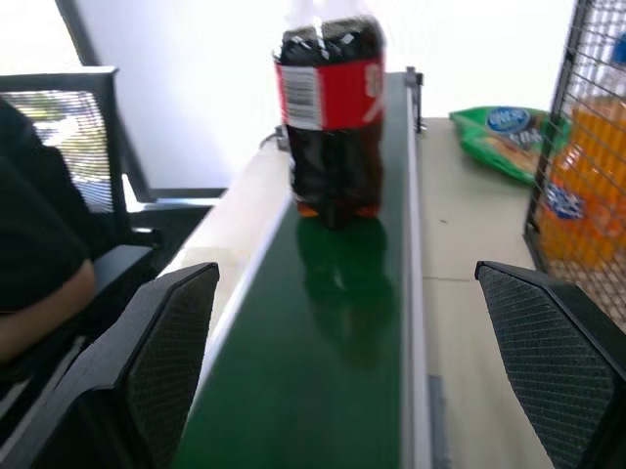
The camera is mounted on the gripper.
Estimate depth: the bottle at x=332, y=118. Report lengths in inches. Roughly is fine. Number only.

8

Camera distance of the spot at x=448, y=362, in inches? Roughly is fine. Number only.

9

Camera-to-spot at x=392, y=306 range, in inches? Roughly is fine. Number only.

7

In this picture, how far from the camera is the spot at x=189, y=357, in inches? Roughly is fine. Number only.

3

